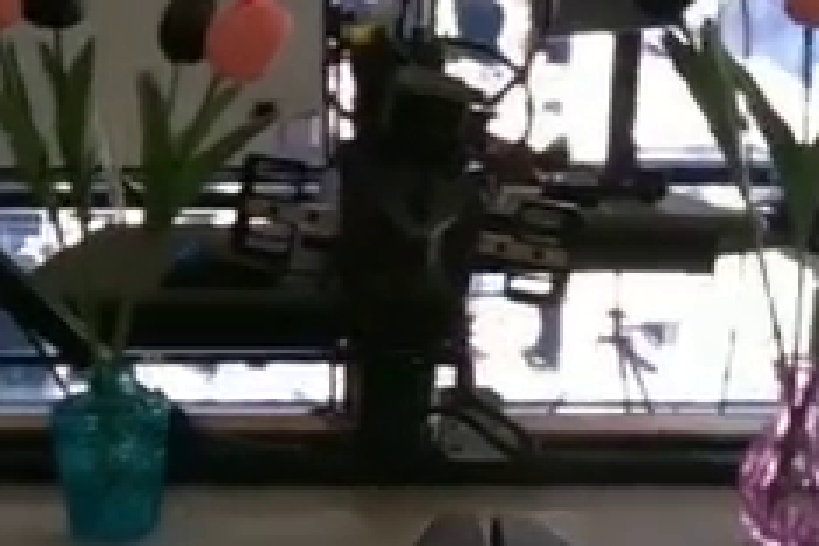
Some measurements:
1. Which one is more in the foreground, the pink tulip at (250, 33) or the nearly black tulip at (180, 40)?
The pink tulip.
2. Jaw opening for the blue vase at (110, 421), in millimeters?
62 millimeters.
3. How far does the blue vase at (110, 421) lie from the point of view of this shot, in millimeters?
660 millimeters.
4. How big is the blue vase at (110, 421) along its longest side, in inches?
4.1 inches.
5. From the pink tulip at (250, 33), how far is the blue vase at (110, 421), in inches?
9.6 inches.
